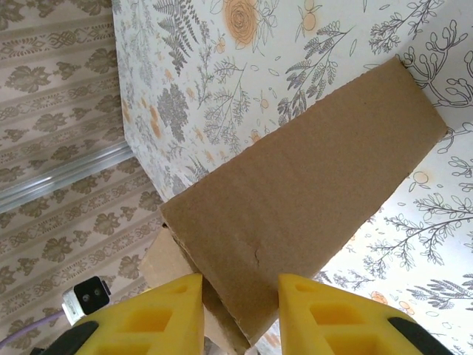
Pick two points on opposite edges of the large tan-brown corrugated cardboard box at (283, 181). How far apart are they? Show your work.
Physical span: about 5.2 cm
Endpoints: (248, 148), (347, 240)
Span in pixels = sqrt((347 - 248)^2 + (240 - 148)^2) = 135 px
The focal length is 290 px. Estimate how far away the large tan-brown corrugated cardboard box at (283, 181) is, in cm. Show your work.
Depth = focal length * physical span / span in pixels = 290 * 5.2 / 135 = 11.2 cm
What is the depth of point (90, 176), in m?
0.851
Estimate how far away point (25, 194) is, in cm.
76.1
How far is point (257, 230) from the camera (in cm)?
9.9
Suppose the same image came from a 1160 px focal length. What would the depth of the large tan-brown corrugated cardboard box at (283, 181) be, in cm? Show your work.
Depth = focal length * physical span / span in pixels = 1160 * 5.2 / 135 = 44.7 cm
